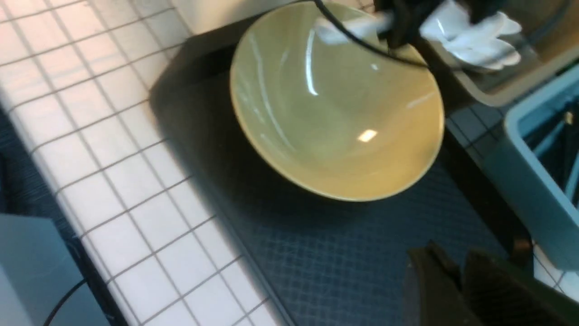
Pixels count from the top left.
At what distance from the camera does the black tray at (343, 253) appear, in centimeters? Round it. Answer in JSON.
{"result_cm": 42}

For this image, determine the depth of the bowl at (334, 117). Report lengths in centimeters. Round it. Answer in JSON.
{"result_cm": 46}

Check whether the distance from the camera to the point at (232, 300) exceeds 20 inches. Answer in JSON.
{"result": false}

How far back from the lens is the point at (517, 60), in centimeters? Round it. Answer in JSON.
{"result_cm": 54}

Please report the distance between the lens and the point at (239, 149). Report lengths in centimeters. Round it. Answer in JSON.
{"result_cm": 43}

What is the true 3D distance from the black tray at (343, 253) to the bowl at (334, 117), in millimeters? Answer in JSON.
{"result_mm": 150}

